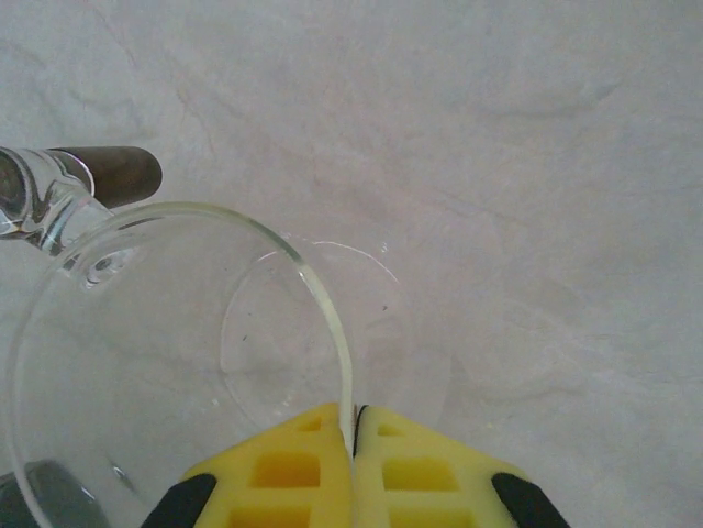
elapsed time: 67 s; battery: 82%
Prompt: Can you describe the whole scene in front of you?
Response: My yellow gripper fingers, with black parts at their sides, are closed on the rim of a clear, see-through vessel. A clear piece joins the vessel's upper left side to a dark brown, round-ended part. Everything is seen against a pale, faintly marbled grey surface.

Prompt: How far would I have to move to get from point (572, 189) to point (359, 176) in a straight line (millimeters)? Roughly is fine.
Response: About 101 mm

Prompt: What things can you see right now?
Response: I can see a clear vessel with a dark brown part beside it, my yellow and black gripper fingers, and a pale grey surface.

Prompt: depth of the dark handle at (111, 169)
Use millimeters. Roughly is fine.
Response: About 141 mm

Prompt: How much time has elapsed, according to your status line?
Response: 67 seconds

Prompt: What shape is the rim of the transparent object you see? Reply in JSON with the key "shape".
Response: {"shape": "round"}

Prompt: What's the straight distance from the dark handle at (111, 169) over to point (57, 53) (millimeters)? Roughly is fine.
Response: About 194 mm

